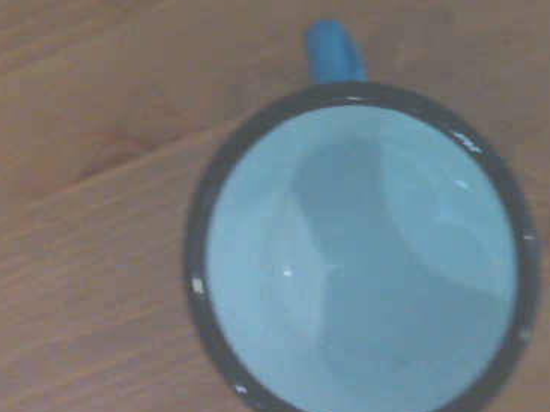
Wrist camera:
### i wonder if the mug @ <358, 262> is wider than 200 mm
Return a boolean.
false

